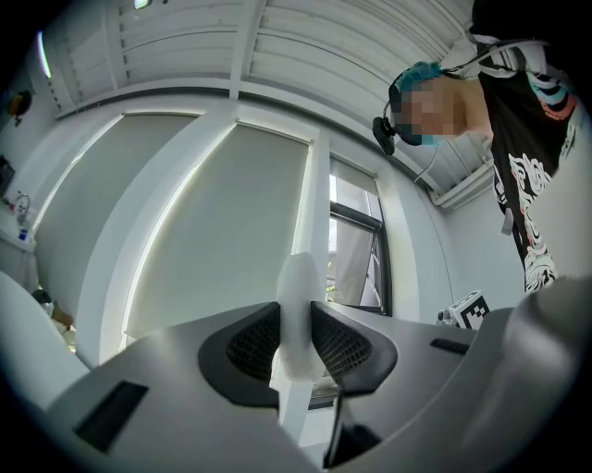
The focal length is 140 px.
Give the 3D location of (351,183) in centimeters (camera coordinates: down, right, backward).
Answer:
(-58.1, 59.3, -140.3)

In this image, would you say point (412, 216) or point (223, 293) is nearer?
point (223, 293)

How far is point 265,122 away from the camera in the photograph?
115.4 centimetres

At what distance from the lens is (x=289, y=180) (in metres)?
1.03

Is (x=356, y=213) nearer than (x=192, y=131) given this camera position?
No

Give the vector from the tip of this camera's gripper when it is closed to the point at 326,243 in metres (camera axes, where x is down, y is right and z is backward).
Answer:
(-0.020, 0.145, -0.574)

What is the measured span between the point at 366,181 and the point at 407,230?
77.5 cm

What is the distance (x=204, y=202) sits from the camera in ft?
2.48

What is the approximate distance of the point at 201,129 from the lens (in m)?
0.79

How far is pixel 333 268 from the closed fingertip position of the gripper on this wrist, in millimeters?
1240

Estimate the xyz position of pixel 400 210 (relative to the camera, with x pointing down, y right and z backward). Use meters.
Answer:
(-0.253, 0.991, -1.131)

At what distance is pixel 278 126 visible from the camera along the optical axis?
3.869 ft

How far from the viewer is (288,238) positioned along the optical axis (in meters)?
0.85

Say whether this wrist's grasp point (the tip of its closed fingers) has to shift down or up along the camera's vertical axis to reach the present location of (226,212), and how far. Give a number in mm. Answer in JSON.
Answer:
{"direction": "up", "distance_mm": 197}

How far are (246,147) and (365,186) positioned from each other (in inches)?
51.60

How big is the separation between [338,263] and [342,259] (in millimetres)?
70

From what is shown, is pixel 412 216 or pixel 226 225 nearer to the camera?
pixel 226 225

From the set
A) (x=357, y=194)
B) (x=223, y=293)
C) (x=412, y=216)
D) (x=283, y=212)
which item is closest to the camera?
(x=223, y=293)

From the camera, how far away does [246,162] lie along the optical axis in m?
0.97

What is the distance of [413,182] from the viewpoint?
1.52 meters

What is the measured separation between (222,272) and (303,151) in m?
1.24

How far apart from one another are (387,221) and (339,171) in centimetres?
73.6

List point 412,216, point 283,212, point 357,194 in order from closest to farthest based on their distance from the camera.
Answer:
point 283,212 < point 412,216 < point 357,194

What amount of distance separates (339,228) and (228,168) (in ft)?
3.73

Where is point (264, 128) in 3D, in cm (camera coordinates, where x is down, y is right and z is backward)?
(-108.9, -32.4, -118.0)

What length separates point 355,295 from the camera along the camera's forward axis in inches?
48.78

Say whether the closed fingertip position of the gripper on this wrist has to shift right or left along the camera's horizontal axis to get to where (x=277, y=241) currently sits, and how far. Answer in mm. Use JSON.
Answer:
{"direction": "left", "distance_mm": 118}
